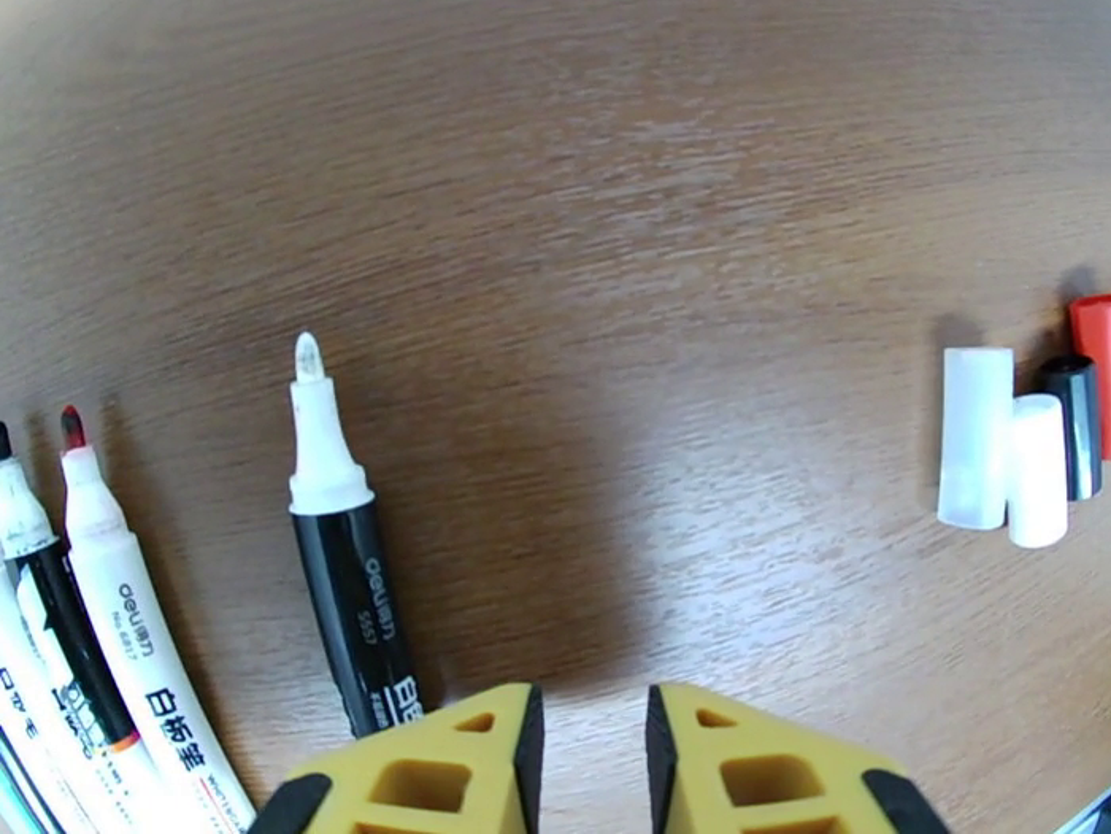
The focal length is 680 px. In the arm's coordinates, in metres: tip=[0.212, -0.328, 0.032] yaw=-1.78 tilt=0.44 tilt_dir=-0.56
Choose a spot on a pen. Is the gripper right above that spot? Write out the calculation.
Pen: pixel (332, 504)
Going straight down, the gripper lands at: (591, 630)
Gap right in the image ≈ -0.042 m
Gap up in the image ≈ 0.028 m
Image right, in the arm's axes = (cos(yaw), sin(yaw)) = (cos(-1.78), sin(-1.78)) = (-0.208, -0.978)
Image up, in the arm's axes = (-sin(yaw), cos(yaw)) = (0.978, -0.208)
Move = gap right × image right + gap up × image up = -0.042 × (-0.208, -0.978) + 0.028 × (0.978, -0.208) = (0.036, 0.035) m
Goal = tip + move = (0.212, -0.328) + (0.036, 0.035) = (0.248, -0.293) m
Distance to move = √(0.036² + 0.035²) = 0.050 m
Lined up (within 0.02 m)? 0.050 ≥ 0.02, so no
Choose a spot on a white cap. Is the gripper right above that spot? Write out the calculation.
White cap: pixel (1038, 469)
Going straight down, the gripper lands at: (591, 630)
Gap right in the image ≈ 0.094 m
Gap up in the image ≈ 0.026 m
Image right, in the arm's axes = (cos(yaw), sin(yaw)) = (cos(-1.78), sin(-1.78)) = (-0.208, -0.978)
Image up, in the arm's axes = (-sin(yaw), cos(yaw)) = (0.978, -0.208)
Move = gap right × image right + gap up × image up = 0.094 × (-0.208, -0.978) + 0.026 × (0.978, -0.208) = (0.006, -0.097) m
Goal = tip + move = (0.212, -0.328) + (0.006, -0.097) = (0.218, -0.425) m
Distance to move = √(0.006² + (-0.097)²) = 0.097 m
Lined up (within 0.02 m)? 0.097 ≥ 0.02, so no
